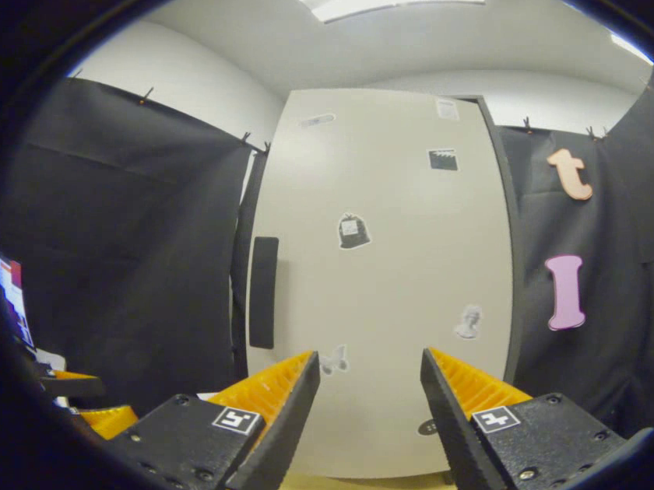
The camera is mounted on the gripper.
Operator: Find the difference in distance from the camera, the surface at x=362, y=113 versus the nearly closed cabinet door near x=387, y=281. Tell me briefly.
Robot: Roughly 7 cm.
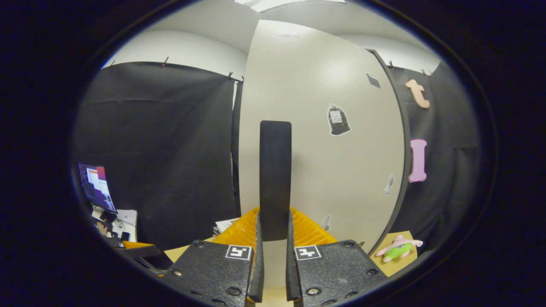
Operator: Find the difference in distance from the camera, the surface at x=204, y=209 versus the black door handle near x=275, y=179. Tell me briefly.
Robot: Roughly 80 cm.
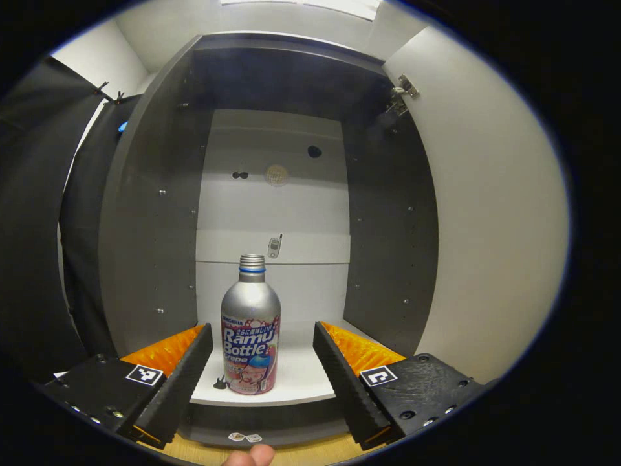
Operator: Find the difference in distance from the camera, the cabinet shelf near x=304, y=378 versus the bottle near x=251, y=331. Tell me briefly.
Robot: Roughly 6 cm.
